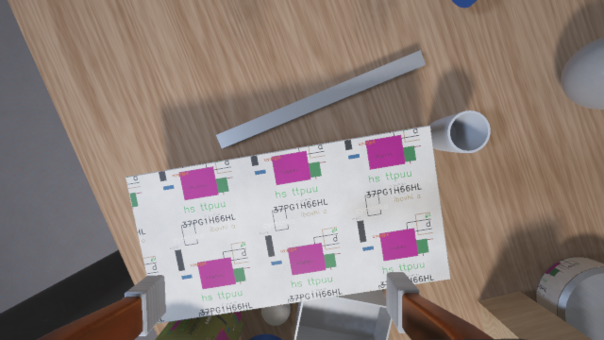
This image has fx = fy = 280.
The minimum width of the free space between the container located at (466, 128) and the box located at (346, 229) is 2.3 cm.
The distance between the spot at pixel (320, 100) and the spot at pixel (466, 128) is 14.9 cm.
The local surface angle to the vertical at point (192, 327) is 0°.
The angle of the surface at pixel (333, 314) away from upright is 90°.
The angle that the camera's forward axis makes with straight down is 5°.
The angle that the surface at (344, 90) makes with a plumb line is 89°.
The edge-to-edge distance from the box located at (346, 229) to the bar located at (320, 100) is 1.3 cm.
